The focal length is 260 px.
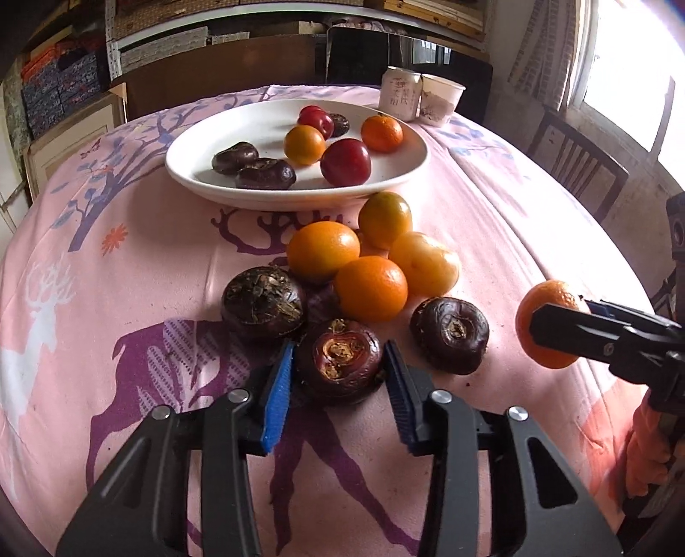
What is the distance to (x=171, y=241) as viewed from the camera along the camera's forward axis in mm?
166

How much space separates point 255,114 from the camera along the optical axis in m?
0.28

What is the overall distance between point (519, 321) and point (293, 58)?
3.937 ft

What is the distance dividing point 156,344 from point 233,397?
0.08m

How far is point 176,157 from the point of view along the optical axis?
0.18 metres

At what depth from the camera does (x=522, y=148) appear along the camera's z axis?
107.5 centimetres

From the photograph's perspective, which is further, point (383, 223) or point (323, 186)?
point (323, 186)

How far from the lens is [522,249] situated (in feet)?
0.63

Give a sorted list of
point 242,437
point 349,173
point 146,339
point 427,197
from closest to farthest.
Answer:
point 242,437
point 146,339
point 349,173
point 427,197

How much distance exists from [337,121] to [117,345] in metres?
0.30

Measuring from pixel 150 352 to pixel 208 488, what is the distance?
0.11m

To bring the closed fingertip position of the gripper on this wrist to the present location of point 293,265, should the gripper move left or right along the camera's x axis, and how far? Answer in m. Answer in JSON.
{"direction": "left", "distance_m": 0.024}

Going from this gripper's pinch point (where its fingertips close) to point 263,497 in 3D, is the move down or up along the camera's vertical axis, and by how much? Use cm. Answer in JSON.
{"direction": "down", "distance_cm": 5.8}

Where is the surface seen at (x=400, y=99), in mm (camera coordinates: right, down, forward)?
(97, -285, 330)

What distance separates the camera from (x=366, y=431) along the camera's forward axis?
4.20 inches

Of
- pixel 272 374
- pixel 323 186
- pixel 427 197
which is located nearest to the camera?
pixel 272 374

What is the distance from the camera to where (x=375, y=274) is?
12.3 cm

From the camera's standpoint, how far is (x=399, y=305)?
126 millimetres

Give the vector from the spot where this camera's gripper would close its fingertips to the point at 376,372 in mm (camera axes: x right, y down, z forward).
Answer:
(17, 5, -21)

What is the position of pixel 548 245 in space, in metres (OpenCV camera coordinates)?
(0.211, -0.037, 0.201)

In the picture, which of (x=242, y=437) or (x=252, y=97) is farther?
(x=252, y=97)

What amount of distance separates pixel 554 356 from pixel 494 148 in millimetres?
368

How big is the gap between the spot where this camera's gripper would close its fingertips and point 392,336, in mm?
30

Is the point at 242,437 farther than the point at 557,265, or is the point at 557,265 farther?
the point at 557,265

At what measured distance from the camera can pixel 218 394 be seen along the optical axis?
0.11 m

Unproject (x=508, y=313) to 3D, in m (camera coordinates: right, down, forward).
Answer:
(0.115, 0.021, 0.151)

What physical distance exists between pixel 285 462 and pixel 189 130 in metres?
0.31
